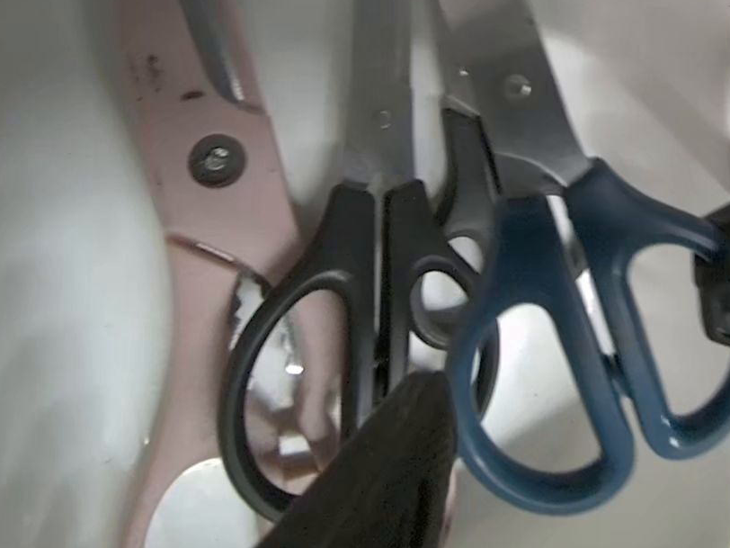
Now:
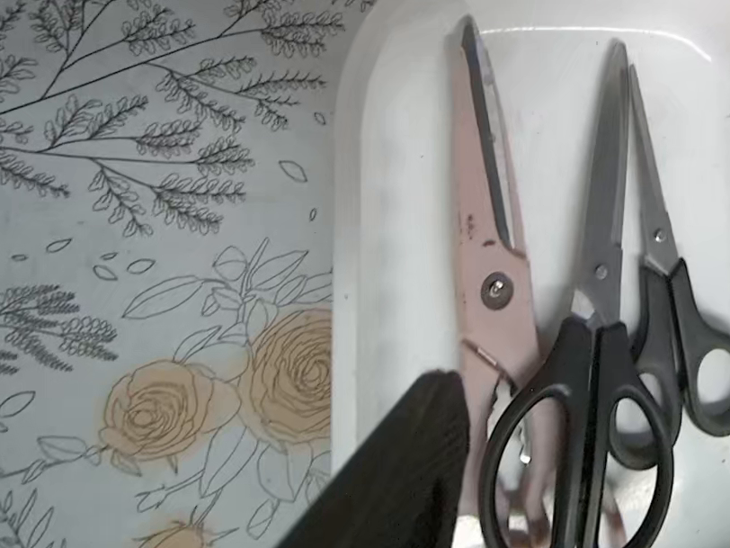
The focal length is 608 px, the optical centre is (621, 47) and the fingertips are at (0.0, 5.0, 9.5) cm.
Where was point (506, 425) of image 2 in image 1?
[256, 332]
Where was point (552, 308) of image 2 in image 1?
[316, 175]
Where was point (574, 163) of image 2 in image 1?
out of view
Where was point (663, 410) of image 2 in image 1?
[483, 277]
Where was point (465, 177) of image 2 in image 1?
[136, 1]
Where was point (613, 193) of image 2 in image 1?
[393, 12]
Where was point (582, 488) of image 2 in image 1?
[376, 390]
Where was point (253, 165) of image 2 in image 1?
out of view
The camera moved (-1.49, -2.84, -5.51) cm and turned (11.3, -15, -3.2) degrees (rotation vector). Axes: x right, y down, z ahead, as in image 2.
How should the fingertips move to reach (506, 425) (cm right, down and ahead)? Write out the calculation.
In image 1: (256, 332)
Lens distortion: small
With the camera's turn undone = (256, 332) rotated by (-11.3, 15, 3.2) degrees = (403, 431)
Shift in x = 403 − 506 = -103 px
Pixels from centre = 403 − 621 = -218 px
Depth = (focal length × move right − pixels from centre × move ahead) ÷ shift = (608 × (-1.49) − (-218) × (-5.51)) ÷ (-103) = (-905.92 − 1201.18) ÷ (-103) = -2107.1 ÷ (-103) = 20.5 cm
Right of the camera ≈ -3.9 cm
Down from the camera ≈ 11.9 cm
From the fingertips = (right, down, depth) − fingertips = (-3.9, 11.9, 20.5) − (0.0, 5.0, 9.5) = (-3.9, 6.9, 11.0) cm
Between the fingers? no
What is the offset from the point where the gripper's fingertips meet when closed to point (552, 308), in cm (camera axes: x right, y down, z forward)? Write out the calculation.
In image 1: (316, 175)
Lens distortion: small
With the camera's turn undone = (316, 175) rotated by (-11.3, 15, 3.2) degrees = (475, 277)
Shift in x = 475 − 552 = -77 px
Pixels from centre = 475 − 621 = -146 px
Depth = (focal length × move right − pixels from centre × move ahead) ÷ shift = (608 × (-1.49) − (-146) × (-5.51)) ÷ (-77) = (-905.92 − 804.46) ÷ (-77) = -1710.38 ÷ (-77) = 22.2 cm
Right of the camera ≈ -2.5 cm
Down from the camera ≈ 8.9 cm
From the fingertips = (right, down, depth) − fingertips = (-2.5, 8.9, 22.2) − (0.0, 5.0, 9.5) = (-2.5, 3.9, 12.7) cm
Between the fingers? no
